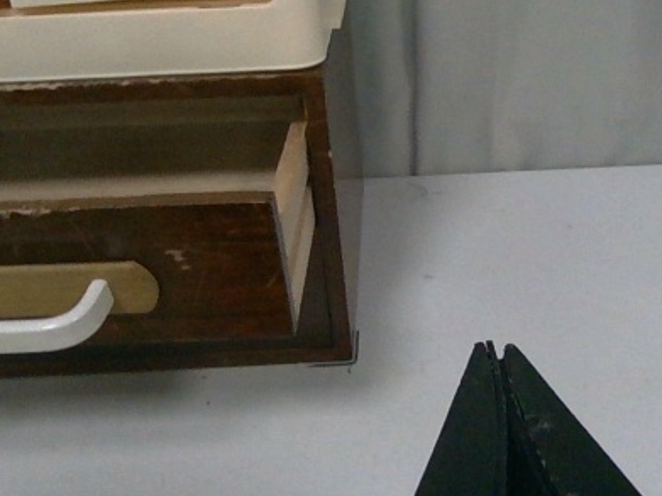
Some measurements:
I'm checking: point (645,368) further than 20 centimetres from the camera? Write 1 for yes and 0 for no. 1
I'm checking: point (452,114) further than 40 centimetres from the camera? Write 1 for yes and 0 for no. 1
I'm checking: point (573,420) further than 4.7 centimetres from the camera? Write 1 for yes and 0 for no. 1
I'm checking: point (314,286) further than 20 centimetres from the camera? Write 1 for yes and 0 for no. 1
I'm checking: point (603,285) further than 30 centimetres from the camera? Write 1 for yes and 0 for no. 1
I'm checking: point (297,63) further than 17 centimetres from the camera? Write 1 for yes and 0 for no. 1
